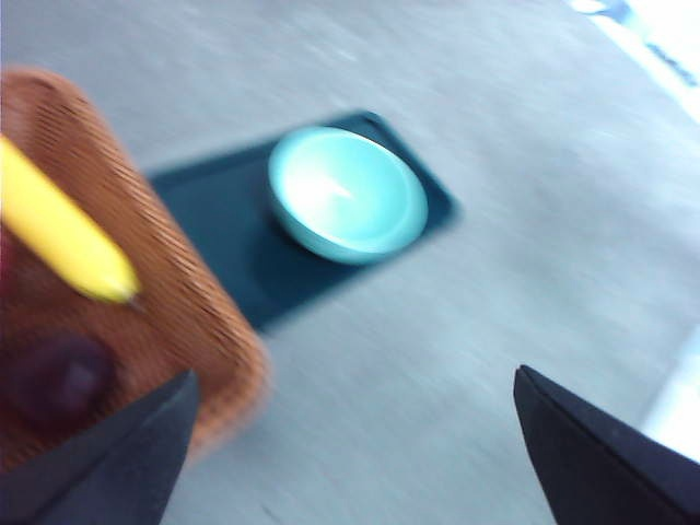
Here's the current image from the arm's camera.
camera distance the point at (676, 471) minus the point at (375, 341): -32.1 centimetres.
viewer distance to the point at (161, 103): 45.3 centimetres.
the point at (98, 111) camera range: 42.5 centimetres.
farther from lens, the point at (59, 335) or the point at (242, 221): The point at (242, 221).
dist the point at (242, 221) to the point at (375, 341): 14.8 centimetres.
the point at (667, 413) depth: 46.4 centimetres.
